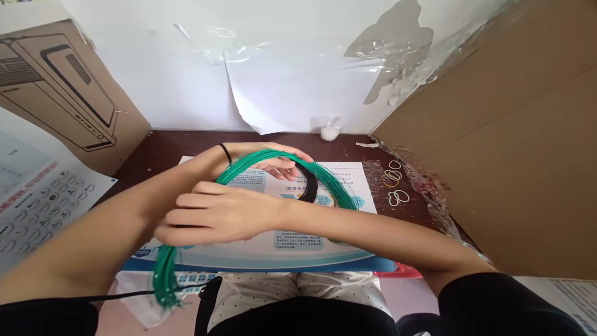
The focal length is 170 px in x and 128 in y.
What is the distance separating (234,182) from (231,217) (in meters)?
0.21

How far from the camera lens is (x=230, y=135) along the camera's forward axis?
0.47m

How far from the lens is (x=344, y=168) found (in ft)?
1.30

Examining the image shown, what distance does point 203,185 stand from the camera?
0.17 m

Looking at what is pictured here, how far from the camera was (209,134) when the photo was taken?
0.46 metres

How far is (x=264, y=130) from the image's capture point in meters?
0.41

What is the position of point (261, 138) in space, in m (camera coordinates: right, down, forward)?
(-0.108, -0.110, 0.481)

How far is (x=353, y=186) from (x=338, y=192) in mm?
46

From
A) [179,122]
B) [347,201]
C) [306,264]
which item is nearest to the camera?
[306,264]

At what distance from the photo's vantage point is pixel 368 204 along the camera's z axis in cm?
33.6

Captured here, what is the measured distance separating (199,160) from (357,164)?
32.8 centimetres

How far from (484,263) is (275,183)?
0.32m

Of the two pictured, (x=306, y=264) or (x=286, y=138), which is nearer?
(x=306, y=264)

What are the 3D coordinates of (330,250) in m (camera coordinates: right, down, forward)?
(0.052, 0.179, 0.263)

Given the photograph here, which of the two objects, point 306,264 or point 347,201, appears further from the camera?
point 347,201

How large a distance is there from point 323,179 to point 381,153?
0.699 feet

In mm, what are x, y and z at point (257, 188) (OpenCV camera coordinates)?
(-84, 58, 339)

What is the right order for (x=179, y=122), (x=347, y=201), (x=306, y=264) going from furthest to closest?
(x=179, y=122) > (x=347, y=201) > (x=306, y=264)

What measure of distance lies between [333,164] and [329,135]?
11.7 centimetres

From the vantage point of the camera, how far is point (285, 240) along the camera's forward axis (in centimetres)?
27.0

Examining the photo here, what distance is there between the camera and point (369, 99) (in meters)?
0.40

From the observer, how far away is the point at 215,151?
0.800 feet
